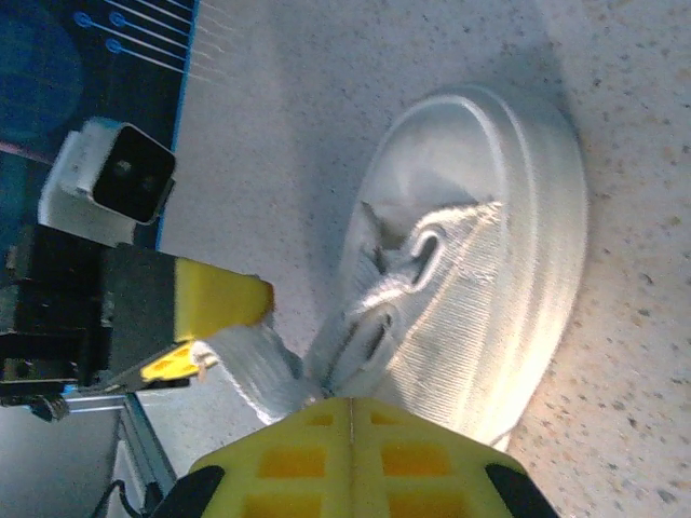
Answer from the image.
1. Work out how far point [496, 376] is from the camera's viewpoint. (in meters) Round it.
Approx. 0.13 m.
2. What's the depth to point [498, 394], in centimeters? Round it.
Approx. 13 cm.
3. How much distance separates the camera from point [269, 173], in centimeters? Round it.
Approx. 36 cm.
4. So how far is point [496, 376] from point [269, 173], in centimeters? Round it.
Approx. 28 cm.
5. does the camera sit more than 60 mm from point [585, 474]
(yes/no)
Yes.
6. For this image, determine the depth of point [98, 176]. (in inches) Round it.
Approx. 8 in.
